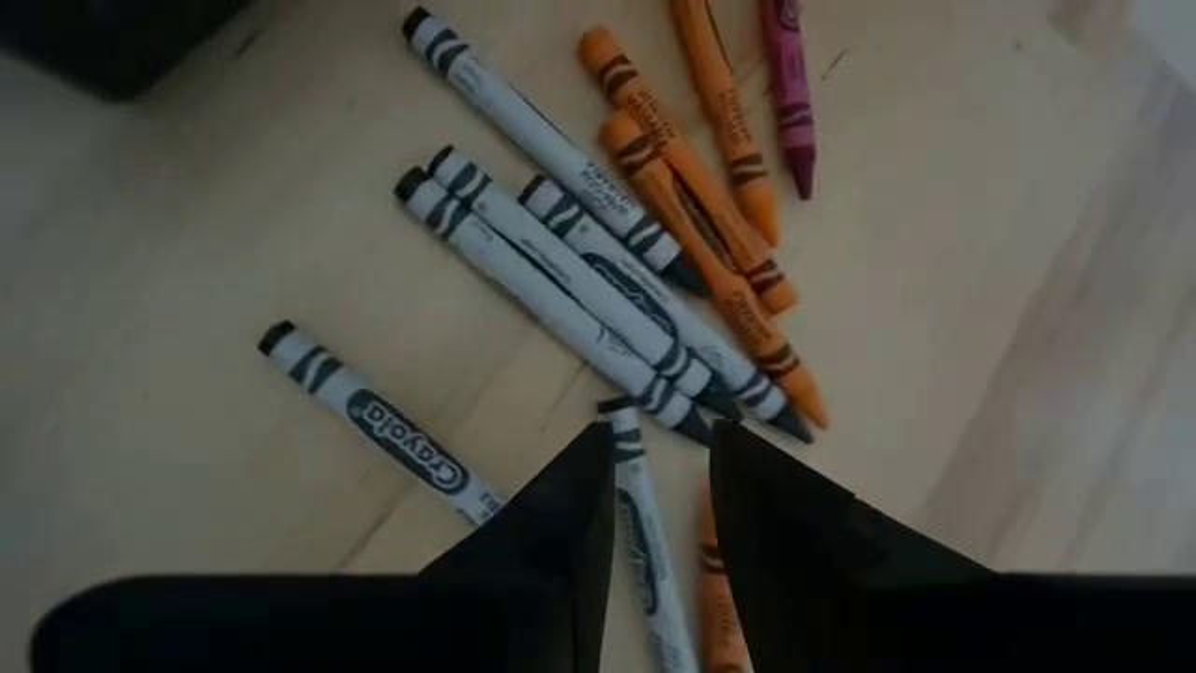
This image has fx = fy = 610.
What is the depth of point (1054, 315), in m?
0.183
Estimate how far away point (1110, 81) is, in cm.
20.0
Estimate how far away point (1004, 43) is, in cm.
18.9
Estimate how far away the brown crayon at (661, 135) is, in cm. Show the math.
True span ≈ 8.2 cm
Endpoints: (587, 34), (788, 307)
Span in the image = √((788 − 587)² + (307 − 34)²) = 339 px
Depth = focal length × true span ÷ span in the image = 610 × 8.2 ÷ 339 = 14.8 cm
